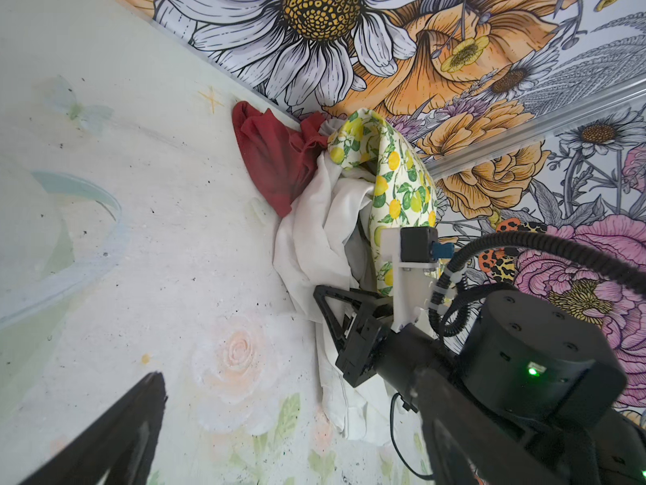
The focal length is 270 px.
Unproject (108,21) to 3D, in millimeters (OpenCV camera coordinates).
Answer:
(-199, -191, 224)

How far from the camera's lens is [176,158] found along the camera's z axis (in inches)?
9.89

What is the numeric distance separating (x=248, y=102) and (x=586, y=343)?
0.36m

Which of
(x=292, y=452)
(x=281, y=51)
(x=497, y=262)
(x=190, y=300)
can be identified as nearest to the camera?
(x=190, y=300)

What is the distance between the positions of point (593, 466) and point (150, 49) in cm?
45.6

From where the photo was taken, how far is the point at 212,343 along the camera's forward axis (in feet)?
0.79

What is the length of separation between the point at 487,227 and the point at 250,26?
680mm

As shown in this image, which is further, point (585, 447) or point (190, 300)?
point (190, 300)

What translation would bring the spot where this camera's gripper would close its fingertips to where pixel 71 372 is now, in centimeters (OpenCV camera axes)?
(-14.6, 2.9, 6.1)

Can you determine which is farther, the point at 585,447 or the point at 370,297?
the point at 370,297

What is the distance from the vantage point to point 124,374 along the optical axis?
180mm

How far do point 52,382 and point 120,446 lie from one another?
140 mm

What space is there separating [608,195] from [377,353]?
0.67m

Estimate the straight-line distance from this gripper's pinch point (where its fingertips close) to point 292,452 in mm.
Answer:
249

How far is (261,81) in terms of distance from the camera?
0.40 metres

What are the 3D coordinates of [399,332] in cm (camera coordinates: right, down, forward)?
(6.7, 7.6, 25.8)

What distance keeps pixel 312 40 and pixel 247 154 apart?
175mm

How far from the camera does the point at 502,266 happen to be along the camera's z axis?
71.0 cm

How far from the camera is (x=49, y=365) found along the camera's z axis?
0.486 ft

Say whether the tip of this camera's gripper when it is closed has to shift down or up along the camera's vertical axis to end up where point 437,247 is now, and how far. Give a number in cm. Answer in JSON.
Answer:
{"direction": "up", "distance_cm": 4.4}

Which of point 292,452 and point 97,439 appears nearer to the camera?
point 97,439

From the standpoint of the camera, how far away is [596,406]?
0.18m

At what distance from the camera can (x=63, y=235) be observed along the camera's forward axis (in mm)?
167

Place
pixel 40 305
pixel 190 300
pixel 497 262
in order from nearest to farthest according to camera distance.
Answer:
1. pixel 40 305
2. pixel 190 300
3. pixel 497 262

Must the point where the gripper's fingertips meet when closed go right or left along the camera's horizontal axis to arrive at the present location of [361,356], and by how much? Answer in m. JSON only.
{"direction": "right", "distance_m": 0.044}

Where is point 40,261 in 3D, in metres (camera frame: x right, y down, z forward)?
(-0.180, 0.012, 0.154)

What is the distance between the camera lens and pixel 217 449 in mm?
223
